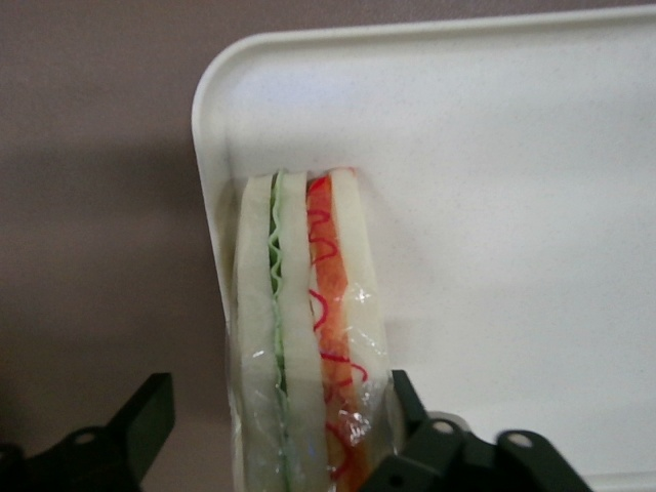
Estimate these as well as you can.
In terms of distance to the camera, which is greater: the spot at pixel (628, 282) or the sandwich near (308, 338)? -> The spot at pixel (628, 282)
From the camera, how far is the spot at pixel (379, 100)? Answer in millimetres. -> 171 mm
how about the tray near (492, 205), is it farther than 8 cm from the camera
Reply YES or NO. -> YES
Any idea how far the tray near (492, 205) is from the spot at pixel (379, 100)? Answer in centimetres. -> 7.1 cm
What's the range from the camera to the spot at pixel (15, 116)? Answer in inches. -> 6.9 in
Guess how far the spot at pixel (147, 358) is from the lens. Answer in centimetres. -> 21.5 cm
